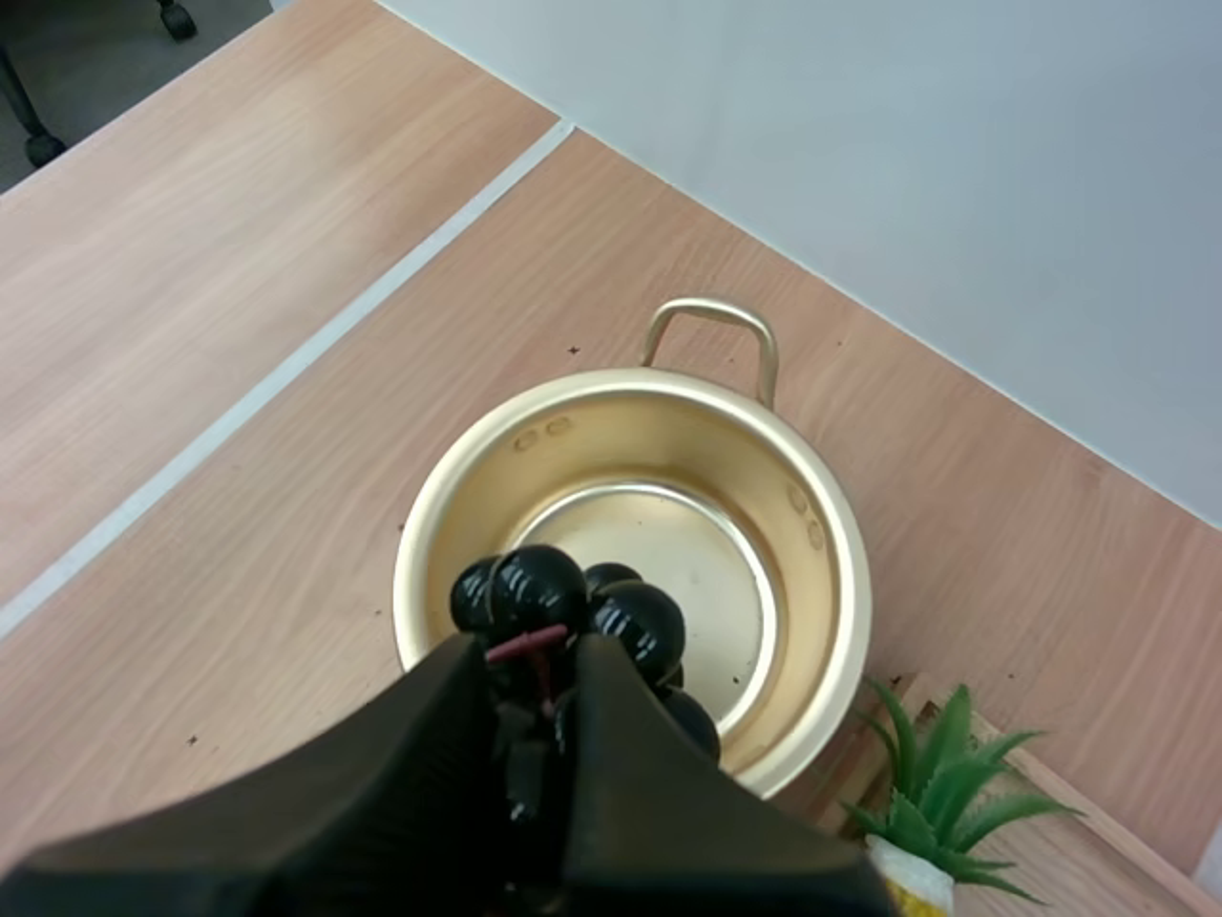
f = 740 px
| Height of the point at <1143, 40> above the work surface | 17 cm. |
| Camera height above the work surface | 32 cm. |
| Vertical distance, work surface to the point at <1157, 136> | 15 cm. |
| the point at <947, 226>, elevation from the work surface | 7 cm. |
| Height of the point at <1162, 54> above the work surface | 17 cm. |
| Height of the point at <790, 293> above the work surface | 0 cm. |
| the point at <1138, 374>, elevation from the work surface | 5 cm. |
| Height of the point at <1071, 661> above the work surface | 0 cm. |
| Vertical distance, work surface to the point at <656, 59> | 7 cm. |
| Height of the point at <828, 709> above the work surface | 7 cm. |
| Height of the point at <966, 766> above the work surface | 7 cm. |
